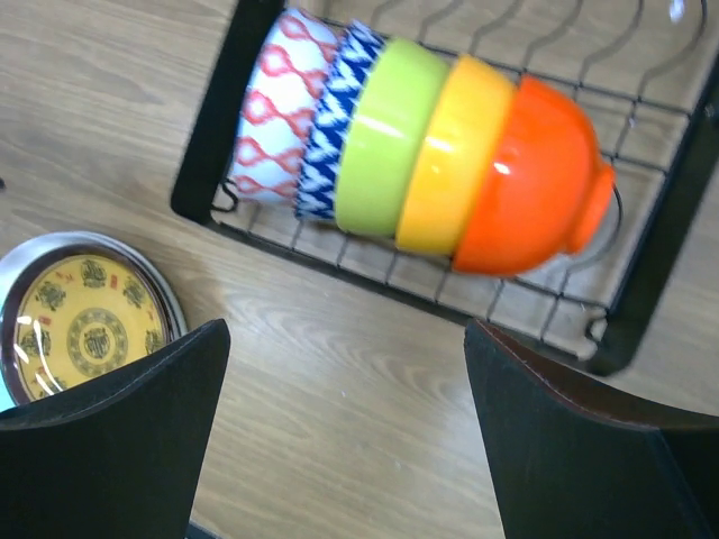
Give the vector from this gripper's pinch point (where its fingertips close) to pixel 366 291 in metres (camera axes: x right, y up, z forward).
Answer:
(0.009, 0.005, 0.179)

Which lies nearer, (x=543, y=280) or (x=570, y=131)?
(x=570, y=131)

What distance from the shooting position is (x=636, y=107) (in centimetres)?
28.6

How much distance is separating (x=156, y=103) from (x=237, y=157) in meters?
0.189

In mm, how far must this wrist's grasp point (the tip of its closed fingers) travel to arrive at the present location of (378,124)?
107

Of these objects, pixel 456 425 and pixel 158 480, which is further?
pixel 456 425

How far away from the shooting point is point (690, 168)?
0.792 feet

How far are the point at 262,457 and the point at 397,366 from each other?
0.433 ft

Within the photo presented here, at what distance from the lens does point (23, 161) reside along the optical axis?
393 mm

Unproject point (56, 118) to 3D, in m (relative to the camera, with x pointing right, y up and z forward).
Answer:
(-0.270, 0.135, 0.385)

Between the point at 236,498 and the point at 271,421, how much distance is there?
7.2 cm

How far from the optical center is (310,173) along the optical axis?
221mm

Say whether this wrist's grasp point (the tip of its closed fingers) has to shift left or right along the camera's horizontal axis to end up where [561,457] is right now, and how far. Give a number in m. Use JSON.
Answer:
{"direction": "right", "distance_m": 0.041}

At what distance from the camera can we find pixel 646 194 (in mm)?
288

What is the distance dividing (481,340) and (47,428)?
10.5 cm

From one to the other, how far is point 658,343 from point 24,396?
1.544 ft

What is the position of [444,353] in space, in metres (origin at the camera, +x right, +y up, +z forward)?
(0.059, -0.058, 0.317)

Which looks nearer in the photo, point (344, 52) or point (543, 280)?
point (344, 52)

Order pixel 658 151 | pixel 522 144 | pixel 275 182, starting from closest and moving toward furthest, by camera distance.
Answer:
pixel 522 144 < pixel 275 182 < pixel 658 151

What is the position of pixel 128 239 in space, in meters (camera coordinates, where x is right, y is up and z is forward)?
(-0.198, 0.027, 0.370)

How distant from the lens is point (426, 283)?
0.318m

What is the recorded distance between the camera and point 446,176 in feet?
0.668

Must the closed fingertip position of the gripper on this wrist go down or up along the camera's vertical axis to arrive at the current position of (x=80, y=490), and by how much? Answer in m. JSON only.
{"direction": "down", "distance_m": 0.017}

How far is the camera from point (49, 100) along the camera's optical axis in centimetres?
38.6

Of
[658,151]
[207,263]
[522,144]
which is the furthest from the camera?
[207,263]

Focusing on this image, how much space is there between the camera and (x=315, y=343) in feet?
1.106

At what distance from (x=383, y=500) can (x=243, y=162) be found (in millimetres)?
260
